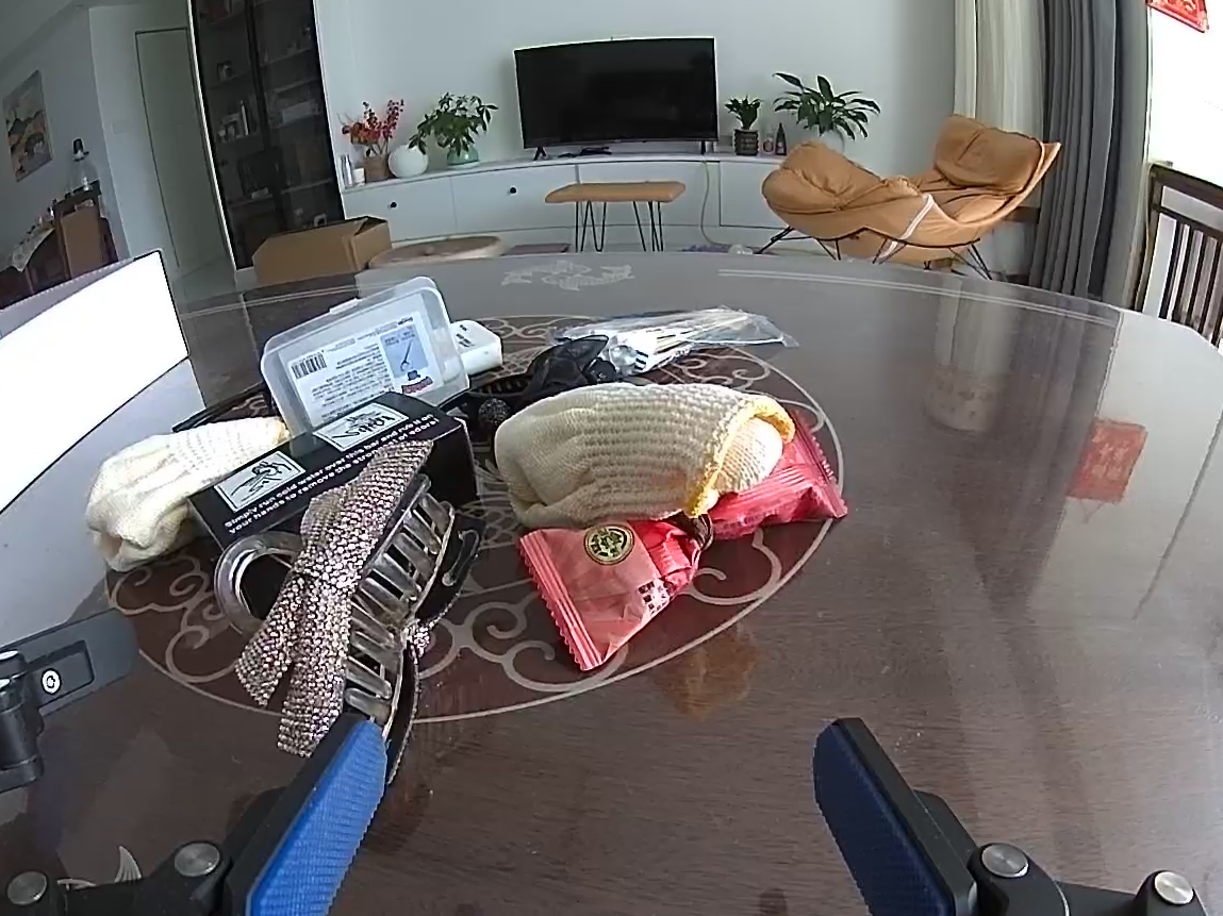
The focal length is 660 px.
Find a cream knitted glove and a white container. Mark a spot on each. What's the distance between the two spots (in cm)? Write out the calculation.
Cream knitted glove: pixel (585, 456), depth ≈ 20.0 cm
White container: pixel (391, 340), depth ≈ 27.7 cm
Offset in the image plane ≈ 11.2 cm
Depth offset = 27.7 − 20.0 = 7.7 cm
Distance = √(offset in the image plane² + depth offset²) = √(11.2² + 7.7²) = 13.6 cm
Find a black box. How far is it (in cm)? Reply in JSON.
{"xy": [266, 495], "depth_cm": 21.0}
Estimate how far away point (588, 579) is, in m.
0.188
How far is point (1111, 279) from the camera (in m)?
1.695
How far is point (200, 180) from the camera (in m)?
3.482
